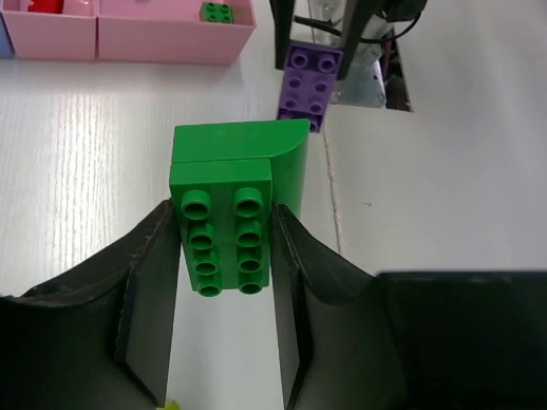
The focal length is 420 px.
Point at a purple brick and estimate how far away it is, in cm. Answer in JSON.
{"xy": [312, 66], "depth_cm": 25.0}
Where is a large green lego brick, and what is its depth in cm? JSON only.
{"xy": [221, 196], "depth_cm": 12.8}
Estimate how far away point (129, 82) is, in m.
0.42
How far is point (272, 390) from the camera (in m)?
0.37
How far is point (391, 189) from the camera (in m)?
0.48
